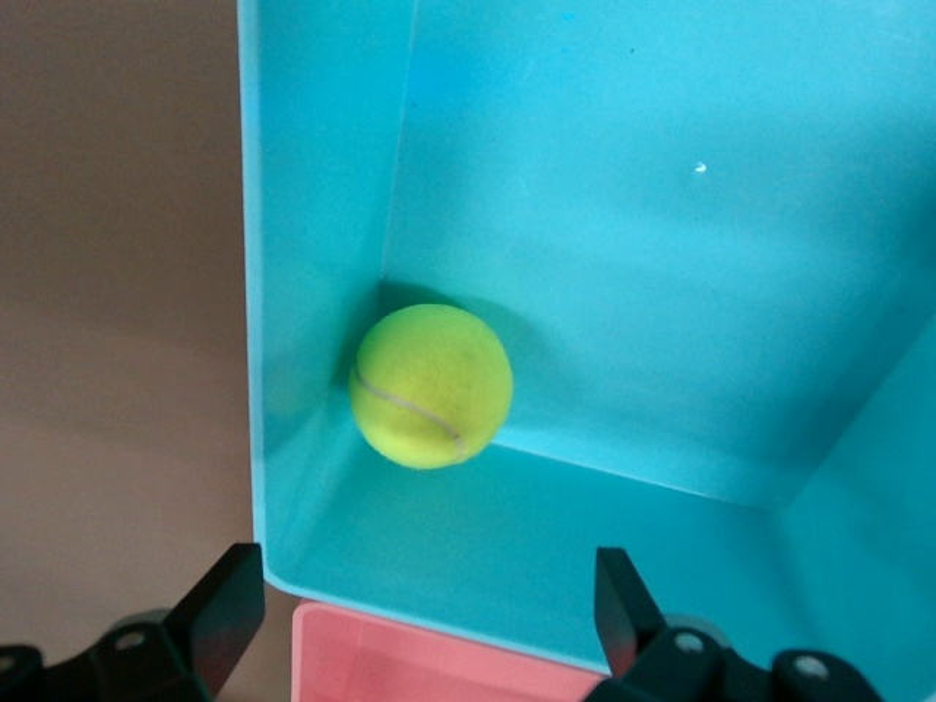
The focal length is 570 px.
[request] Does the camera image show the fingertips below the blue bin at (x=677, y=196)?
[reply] Yes.
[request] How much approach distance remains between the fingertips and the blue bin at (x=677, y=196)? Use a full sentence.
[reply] The forward offset of the blue bin from the gripper's fingertips along the gripper's pointing direction is 6.1 cm.
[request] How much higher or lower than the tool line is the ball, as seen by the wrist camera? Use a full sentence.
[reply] The gripper's vertical error to the ball, expressed in its own frame, is 4.3 cm up.
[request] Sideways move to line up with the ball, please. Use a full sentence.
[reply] The sideways correction needed to align the end effector with the ball is 0.4 cm to the left.
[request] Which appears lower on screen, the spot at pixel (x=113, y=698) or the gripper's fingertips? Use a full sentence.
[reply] The spot at pixel (x=113, y=698) is lower in the camera image.
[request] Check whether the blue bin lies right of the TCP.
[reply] Yes.
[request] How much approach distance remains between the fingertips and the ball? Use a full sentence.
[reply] Only counting the approach direction, the ball is forward of the fingertip plane by 4.8 cm.
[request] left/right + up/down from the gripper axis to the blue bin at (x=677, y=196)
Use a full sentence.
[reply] To center the blue bin at (x=677, y=196) on the tool axis, the gripper moves 8.9 cm to the right and 11.2 cm up.
